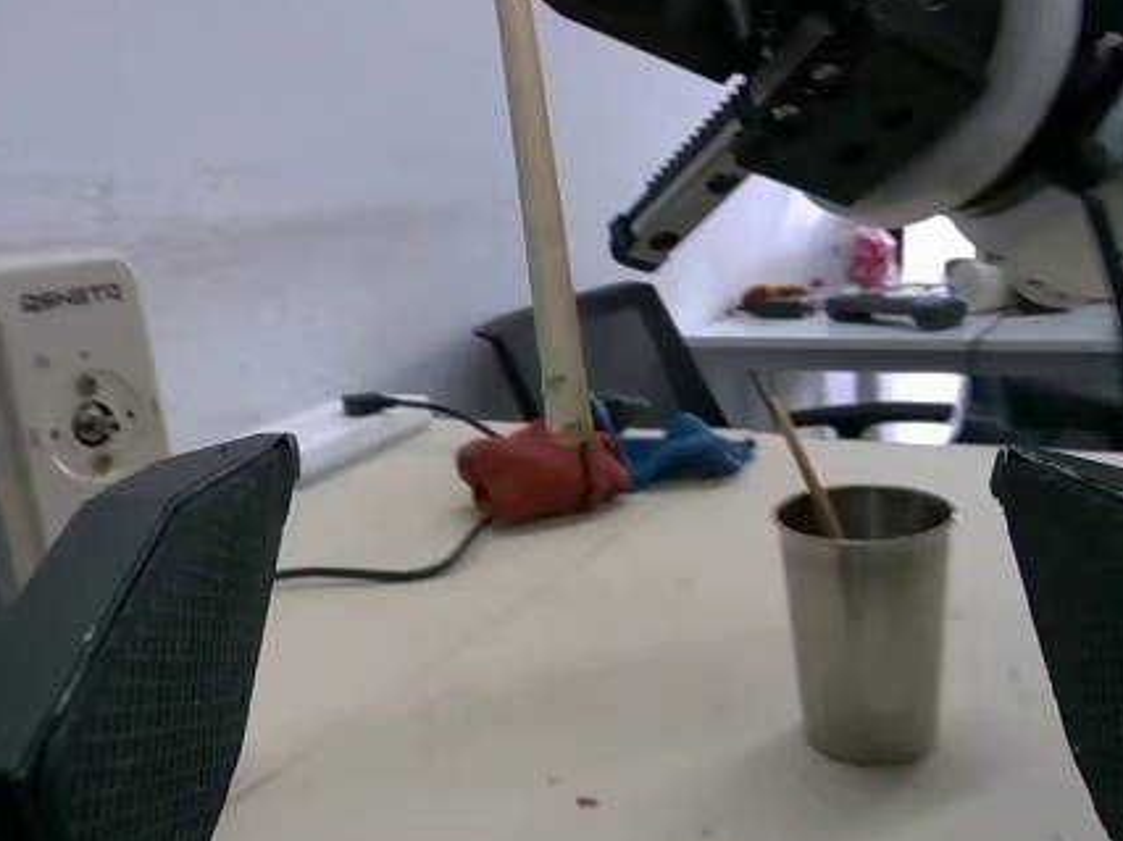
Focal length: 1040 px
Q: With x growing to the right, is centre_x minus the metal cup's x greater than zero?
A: no
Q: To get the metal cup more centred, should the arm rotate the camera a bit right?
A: yes
